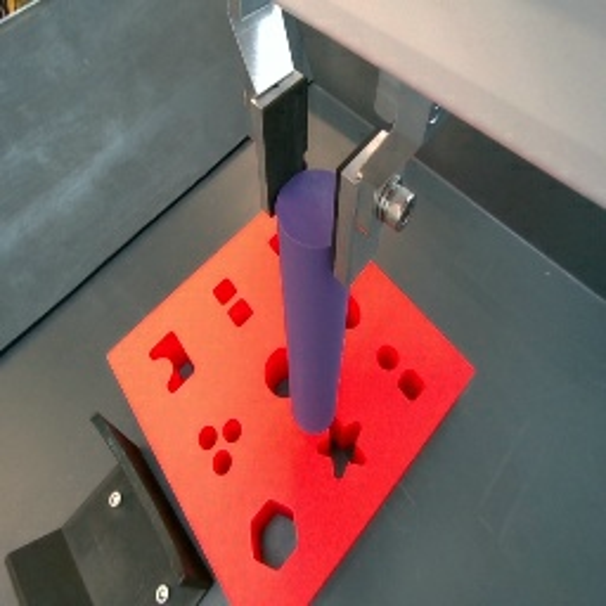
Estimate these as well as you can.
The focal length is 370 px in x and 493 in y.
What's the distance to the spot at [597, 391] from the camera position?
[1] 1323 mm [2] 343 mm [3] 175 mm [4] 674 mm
2
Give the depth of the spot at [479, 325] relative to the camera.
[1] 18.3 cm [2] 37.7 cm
2
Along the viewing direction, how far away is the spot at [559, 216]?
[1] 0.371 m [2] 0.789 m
1
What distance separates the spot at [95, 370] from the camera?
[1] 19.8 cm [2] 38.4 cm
2
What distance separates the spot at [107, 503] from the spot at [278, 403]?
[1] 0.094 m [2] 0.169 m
2
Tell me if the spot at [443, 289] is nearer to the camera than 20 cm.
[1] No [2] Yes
1
